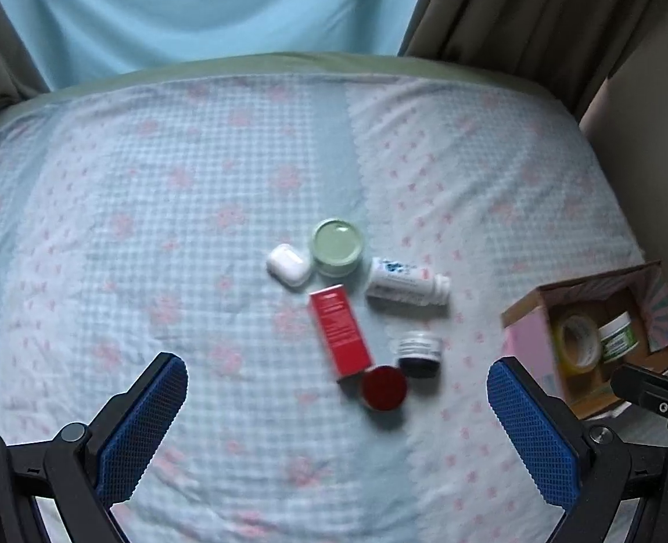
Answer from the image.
Estimate how far from the lens the spot at pixel <344, 429> is.
=> About 0.412 metres.
So how far away from us is the spot at pixel <375, 260> in this picture?
=> Estimated at 0.464 metres.
How far from the camera would you say the spot at pixel <399, 232> is?
=> 0.532 metres or so.
closer one? the spot at pixel <364, 51> / the spot at pixel <629, 357>
=> The spot at pixel <629, 357> is closer to the camera.
Please report the distance between the lens and the spot at pixel <542, 237>.
=> Roughly 0.548 metres from the viewpoint.
Where along the depth axis is the spot at pixel <316, 507>, counting from the camera?
=> It's roughly 0.363 metres from the lens.
